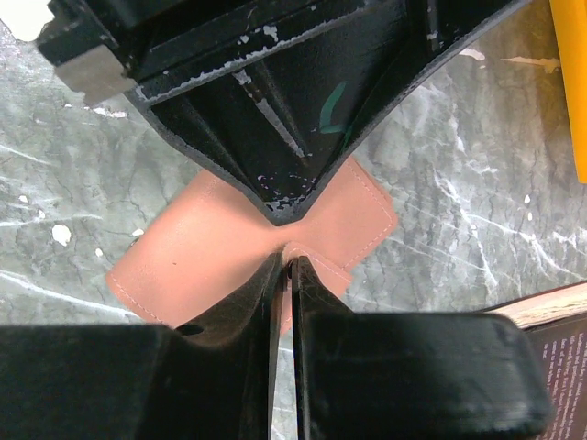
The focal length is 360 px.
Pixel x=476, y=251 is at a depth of 19.7 cm.
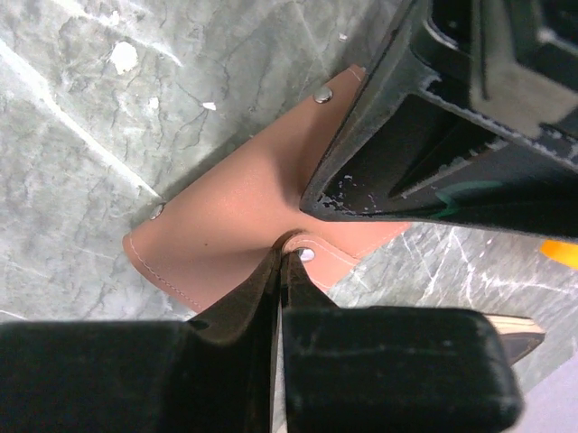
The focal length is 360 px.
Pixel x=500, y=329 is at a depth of 28.0 cm.
